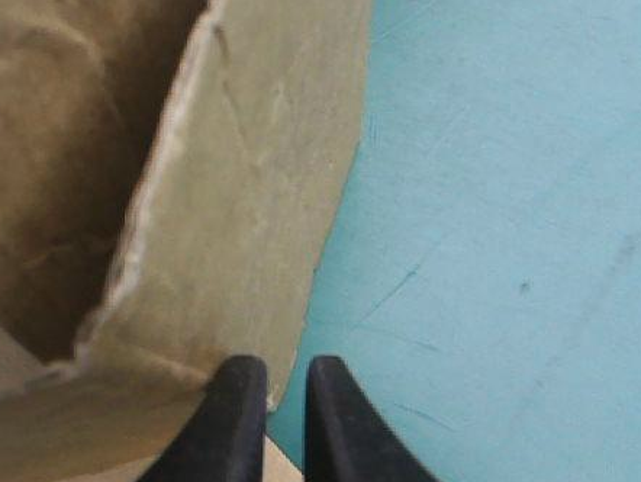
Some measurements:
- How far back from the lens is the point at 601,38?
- ~10.5 inches
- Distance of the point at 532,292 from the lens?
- ~9.7 inches
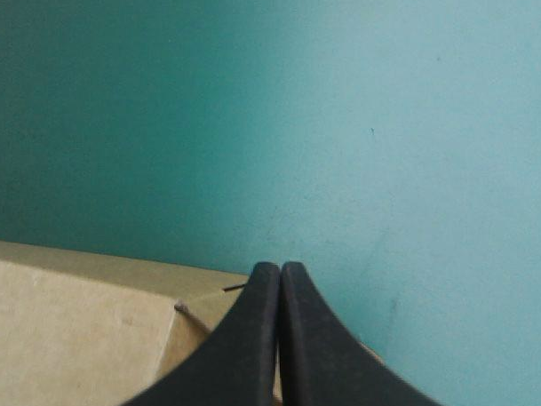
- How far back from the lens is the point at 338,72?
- ~15.7 inches
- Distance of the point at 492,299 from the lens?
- ~13.4 inches
